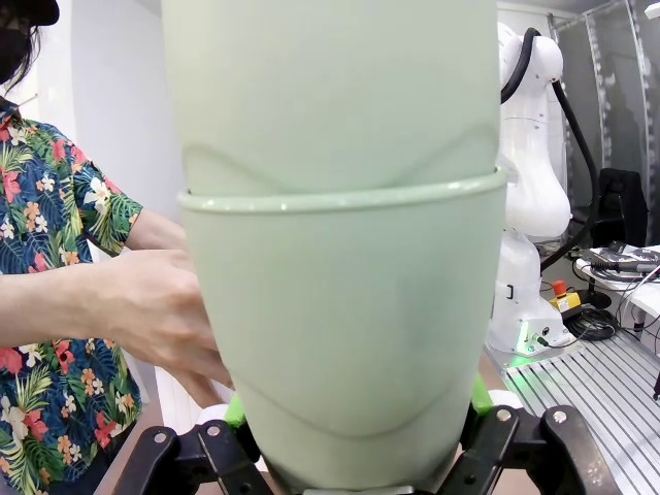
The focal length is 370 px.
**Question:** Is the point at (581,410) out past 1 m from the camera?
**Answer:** no

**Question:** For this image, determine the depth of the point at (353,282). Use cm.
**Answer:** Roughly 6.5 cm.

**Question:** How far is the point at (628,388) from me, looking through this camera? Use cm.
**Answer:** Roughly 58.1 cm.

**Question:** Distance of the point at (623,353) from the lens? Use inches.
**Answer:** Depth: 27.4 in.

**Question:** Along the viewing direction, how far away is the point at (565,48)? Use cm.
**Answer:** Looks like 287.5 cm.

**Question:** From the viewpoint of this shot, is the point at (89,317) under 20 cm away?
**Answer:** no

